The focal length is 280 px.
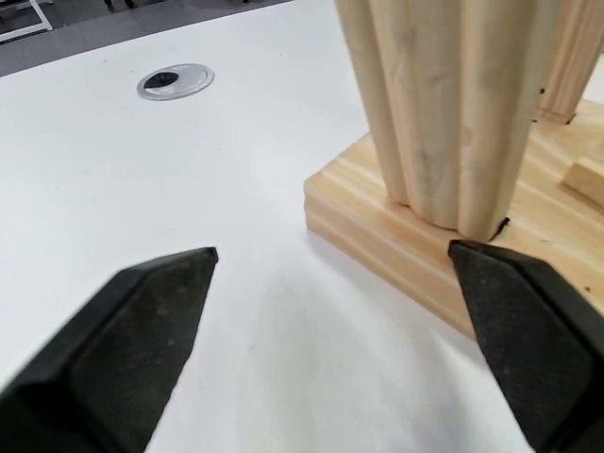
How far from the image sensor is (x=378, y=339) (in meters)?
0.11

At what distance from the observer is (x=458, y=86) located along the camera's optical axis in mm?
64

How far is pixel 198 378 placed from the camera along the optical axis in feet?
0.33

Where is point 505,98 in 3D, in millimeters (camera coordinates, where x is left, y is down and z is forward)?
(-40, -31, 62)

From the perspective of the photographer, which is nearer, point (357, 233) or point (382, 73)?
point (382, 73)

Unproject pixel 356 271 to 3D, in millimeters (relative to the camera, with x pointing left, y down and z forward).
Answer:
(-17, 13, 126)

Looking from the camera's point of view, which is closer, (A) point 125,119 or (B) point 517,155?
(B) point 517,155

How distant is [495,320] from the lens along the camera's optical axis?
7.4 cm

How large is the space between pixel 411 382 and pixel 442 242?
0.167 feet

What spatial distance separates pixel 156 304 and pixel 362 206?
83 mm

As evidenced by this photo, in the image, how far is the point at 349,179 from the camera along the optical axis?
0.426 ft

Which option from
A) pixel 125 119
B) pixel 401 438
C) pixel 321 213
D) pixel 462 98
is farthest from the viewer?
pixel 125 119

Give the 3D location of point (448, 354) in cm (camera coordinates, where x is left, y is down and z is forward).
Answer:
(-4.7, 4.1, 10.4)

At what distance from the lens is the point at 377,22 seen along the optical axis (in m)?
0.07

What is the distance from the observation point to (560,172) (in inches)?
4.94

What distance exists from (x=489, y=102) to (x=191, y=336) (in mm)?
95

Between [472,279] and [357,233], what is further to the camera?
[357,233]

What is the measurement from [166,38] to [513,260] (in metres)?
0.38

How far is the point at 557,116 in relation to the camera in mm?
146

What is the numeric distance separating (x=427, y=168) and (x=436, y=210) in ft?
0.07

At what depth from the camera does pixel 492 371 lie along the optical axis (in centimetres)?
7.5

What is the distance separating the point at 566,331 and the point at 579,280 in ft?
0.20

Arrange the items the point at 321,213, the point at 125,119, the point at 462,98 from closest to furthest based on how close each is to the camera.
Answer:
the point at 462,98 < the point at 321,213 < the point at 125,119
